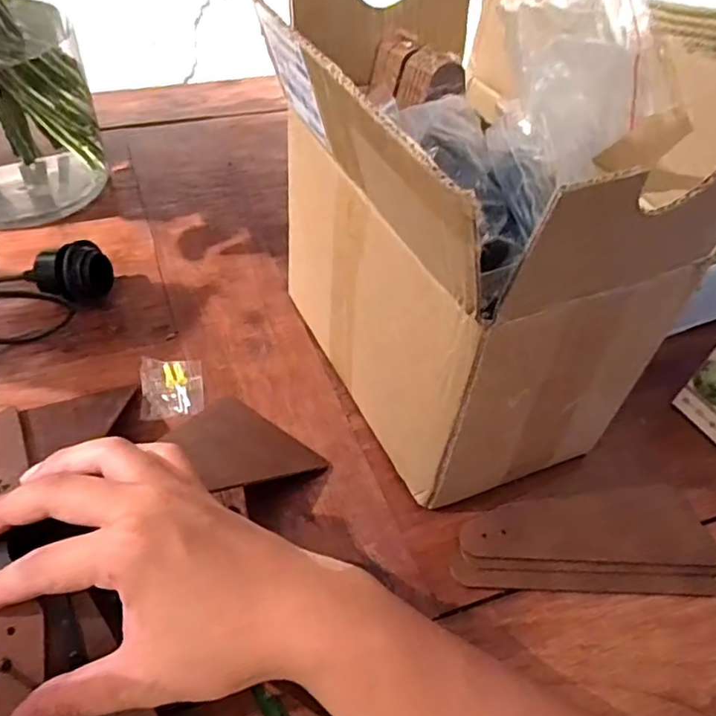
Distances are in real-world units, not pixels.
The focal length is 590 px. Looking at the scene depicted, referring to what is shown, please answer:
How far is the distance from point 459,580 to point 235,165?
536 millimetres

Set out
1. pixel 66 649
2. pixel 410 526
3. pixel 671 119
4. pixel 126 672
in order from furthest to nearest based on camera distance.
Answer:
pixel 410 526 → pixel 671 119 → pixel 66 649 → pixel 126 672

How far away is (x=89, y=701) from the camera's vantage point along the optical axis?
22.8 cm

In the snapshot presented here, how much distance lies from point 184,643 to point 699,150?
36.1cm

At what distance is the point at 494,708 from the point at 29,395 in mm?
399

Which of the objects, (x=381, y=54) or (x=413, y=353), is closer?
(x=413, y=353)

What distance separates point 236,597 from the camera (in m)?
0.235

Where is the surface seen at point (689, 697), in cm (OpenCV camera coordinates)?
(19.5, 20.1, 34.5)

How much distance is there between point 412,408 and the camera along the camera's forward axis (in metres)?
0.372

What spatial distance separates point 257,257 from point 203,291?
0.069 m

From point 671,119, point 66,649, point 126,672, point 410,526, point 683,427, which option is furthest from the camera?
point 683,427

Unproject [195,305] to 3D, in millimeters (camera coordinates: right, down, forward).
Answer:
(-151, -48, 539)

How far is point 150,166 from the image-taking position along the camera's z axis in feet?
2.280

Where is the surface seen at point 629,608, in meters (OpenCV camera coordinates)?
(0.174, 0.162, 0.378)

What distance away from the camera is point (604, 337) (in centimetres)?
34.6

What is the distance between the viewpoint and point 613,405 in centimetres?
40.6

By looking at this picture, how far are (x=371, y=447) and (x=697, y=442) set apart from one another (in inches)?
10.58

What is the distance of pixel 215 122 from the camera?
2.498 feet

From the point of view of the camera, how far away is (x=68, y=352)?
491 mm

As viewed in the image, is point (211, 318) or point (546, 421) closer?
point (546, 421)

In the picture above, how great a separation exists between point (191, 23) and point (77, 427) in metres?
1.094

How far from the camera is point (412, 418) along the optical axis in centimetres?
37.6

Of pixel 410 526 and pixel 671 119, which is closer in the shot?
pixel 671 119
